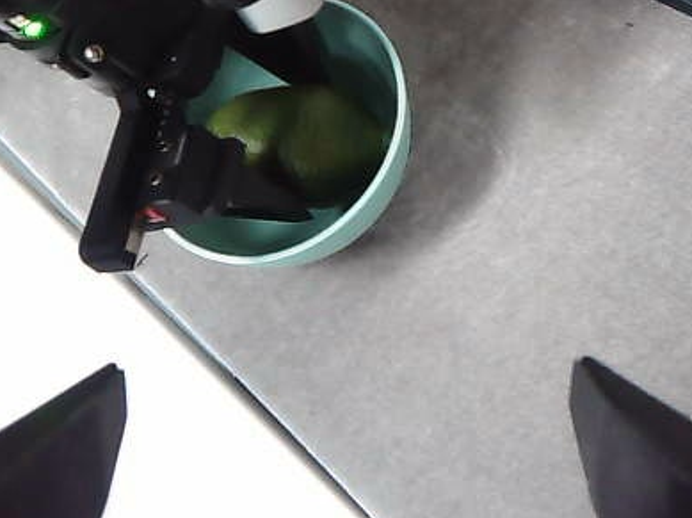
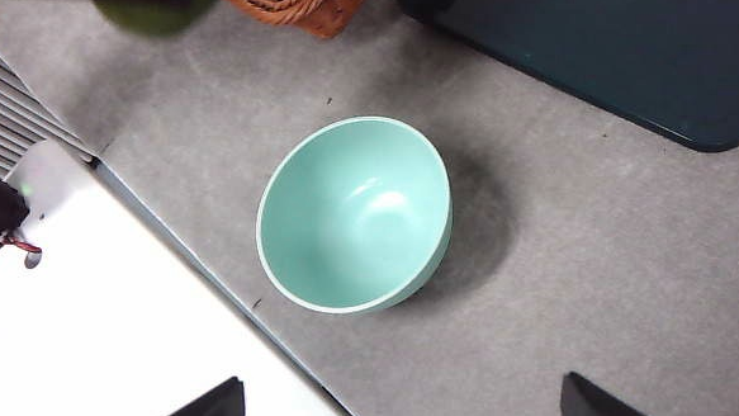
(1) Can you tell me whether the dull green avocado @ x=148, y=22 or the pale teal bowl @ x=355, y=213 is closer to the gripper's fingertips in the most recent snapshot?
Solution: dull green avocado
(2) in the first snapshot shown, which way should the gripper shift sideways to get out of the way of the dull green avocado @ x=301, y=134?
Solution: right
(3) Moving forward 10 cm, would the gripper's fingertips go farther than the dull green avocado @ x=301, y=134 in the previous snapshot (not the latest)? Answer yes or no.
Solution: No.
